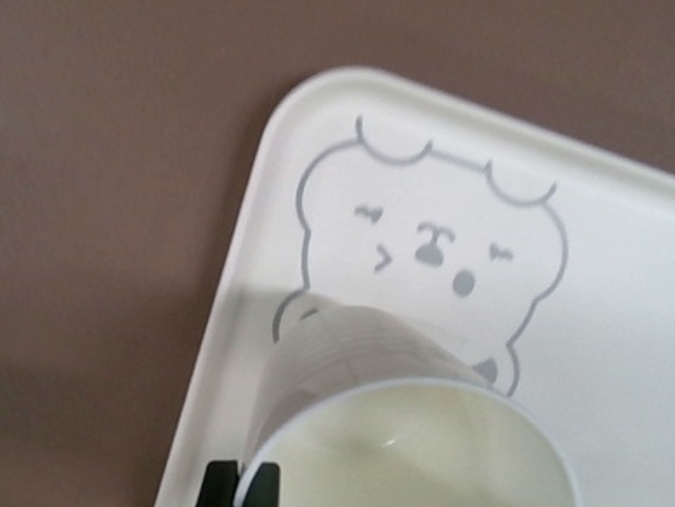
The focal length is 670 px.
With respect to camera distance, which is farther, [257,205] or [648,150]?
[648,150]

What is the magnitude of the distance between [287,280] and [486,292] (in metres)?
0.073

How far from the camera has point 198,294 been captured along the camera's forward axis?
0.227 meters

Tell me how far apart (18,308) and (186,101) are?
89mm

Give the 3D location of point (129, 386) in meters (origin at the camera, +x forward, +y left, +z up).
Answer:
(0.223, 0.071, -0.045)

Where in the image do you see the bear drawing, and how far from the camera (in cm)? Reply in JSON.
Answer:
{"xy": [425, 238], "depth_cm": 24.1}

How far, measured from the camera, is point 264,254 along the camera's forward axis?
227 mm

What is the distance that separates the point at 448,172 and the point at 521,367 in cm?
7.6

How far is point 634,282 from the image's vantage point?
0.853 feet

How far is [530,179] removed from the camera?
24.9cm

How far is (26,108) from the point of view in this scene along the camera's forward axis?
212 mm

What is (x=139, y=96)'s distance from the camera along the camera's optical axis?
220mm

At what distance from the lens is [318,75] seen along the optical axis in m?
0.233

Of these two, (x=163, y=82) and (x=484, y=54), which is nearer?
(x=163, y=82)

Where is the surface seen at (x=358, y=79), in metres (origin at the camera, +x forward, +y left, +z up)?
(0.227, -0.006, 0.058)

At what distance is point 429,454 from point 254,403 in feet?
0.197

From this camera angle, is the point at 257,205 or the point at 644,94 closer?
the point at 257,205

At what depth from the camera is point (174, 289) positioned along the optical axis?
22.5 centimetres
